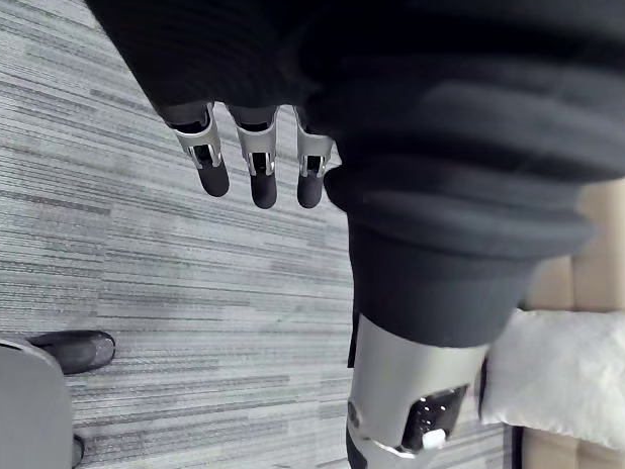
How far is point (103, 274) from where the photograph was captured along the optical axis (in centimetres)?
52.6

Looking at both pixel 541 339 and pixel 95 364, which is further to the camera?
pixel 541 339

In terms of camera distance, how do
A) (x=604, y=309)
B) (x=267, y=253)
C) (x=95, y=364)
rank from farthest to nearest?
(x=604, y=309) → (x=267, y=253) → (x=95, y=364)

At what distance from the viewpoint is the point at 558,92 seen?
0.047 metres

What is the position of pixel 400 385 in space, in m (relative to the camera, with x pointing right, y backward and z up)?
(0.021, -0.072, -0.037)

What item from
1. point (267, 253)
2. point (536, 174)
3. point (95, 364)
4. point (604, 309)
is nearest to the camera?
point (536, 174)

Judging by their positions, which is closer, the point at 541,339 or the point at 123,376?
the point at 123,376

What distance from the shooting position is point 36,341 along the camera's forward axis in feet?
1.573

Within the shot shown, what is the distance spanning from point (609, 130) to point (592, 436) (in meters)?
1.257

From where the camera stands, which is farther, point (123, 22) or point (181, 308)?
point (181, 308)

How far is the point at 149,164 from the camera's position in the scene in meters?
0.573

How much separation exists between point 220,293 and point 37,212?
0.314 m

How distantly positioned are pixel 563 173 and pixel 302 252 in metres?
0.671

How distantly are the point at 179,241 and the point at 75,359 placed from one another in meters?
0.236

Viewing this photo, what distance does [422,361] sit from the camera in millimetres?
68

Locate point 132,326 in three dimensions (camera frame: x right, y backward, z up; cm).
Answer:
(-31.1, -53.8, -16.1)

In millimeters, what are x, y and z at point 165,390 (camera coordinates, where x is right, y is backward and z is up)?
(-266, -555, -283)

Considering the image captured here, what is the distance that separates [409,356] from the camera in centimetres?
6.8

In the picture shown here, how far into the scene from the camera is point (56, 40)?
1.733 feet

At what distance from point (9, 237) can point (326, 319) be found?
0.593 m

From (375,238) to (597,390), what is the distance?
120.0cm

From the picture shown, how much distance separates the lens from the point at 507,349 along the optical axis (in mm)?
1007

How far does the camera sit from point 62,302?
1.635 ft
